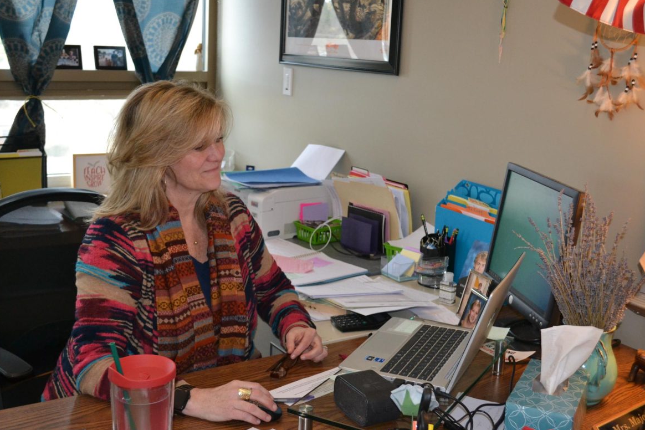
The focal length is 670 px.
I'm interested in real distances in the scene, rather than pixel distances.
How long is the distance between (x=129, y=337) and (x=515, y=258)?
989mm

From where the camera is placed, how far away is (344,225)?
2.51 metres

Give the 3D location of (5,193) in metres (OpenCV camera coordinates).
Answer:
(-1.41, -0.09, 2.98)

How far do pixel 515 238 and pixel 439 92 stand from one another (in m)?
0.79

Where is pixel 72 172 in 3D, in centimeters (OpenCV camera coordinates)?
(-117, -20, 314)

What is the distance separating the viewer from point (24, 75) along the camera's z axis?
3186 millimetres

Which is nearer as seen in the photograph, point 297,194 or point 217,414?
point 217,414

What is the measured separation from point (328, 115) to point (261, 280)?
4.13ft

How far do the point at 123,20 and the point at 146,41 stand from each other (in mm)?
151

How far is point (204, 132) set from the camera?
5.45 feet

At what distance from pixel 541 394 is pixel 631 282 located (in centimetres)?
31

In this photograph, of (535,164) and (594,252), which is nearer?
(594,252)

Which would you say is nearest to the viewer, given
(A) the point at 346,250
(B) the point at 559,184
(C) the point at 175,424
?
(C) the point at 175,424

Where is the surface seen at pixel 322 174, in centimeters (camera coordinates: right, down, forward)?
(0, -17, 281)

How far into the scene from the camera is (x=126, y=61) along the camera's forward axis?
139 inches

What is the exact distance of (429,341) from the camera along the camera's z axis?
1.57 metres

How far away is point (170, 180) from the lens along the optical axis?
5.59ft

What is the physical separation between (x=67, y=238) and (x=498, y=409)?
123 cm

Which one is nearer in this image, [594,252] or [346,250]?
[594,252]

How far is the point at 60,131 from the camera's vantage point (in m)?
3.46

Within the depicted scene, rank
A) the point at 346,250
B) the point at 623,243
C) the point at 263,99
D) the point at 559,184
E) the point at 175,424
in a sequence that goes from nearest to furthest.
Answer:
the point at 175,424, the point at 559,184, the point at 623,243, the point at 346,250, the point at 263,99

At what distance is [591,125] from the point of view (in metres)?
1.90

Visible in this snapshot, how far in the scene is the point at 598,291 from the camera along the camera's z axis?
137 cm
